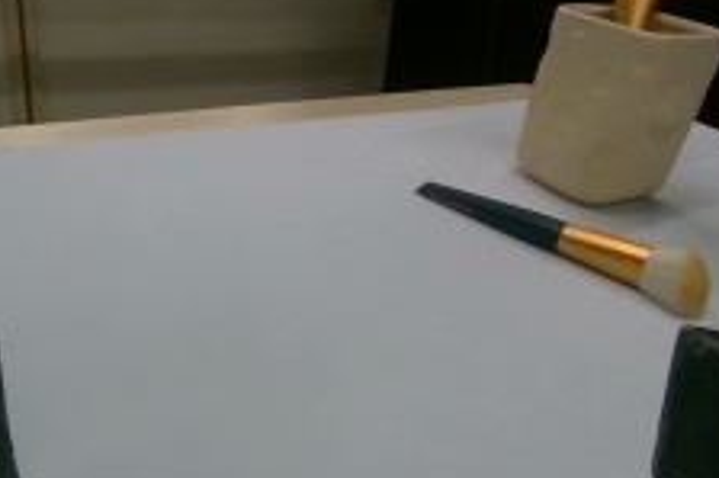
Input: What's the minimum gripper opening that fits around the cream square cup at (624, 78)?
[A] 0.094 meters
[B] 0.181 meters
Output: A
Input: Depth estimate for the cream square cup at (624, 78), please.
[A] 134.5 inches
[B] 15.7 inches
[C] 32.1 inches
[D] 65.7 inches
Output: B
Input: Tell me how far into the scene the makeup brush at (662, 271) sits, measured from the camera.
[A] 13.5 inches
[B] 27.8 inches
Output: A
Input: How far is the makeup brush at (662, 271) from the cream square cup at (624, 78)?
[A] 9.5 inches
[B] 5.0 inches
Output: B
